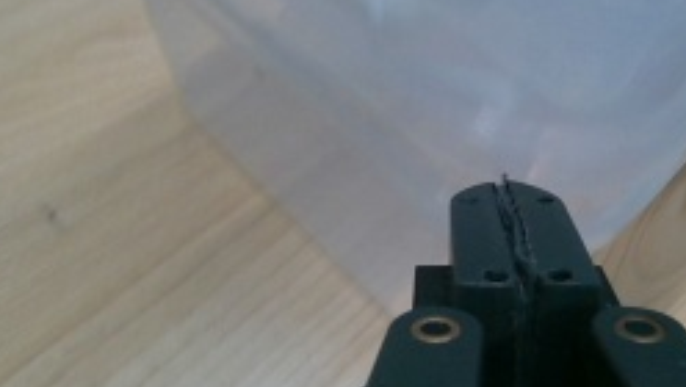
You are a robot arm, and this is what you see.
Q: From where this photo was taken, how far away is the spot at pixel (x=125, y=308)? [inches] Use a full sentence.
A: The camera sees the spot at pixel (x=125, y=308) at a depth of 8.5 in.
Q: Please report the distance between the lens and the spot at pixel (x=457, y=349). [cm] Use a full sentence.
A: The camera is separated from the spot at pixel (x=457, y=349) by 6.8 cm.
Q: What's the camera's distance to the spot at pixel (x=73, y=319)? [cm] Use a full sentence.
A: From where the picture was taken, the spot at pixel (x=73, y=319) is about 21.3 cm away.
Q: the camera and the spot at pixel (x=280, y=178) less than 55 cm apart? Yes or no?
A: yes
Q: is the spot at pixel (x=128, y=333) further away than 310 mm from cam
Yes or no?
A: no
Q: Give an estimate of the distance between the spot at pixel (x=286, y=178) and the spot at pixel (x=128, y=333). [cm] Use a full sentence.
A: The direct distance between the spot at pixel (x=286, y=178) and the spot at pixel (x=128, y=333) works out to 7.3 cm.
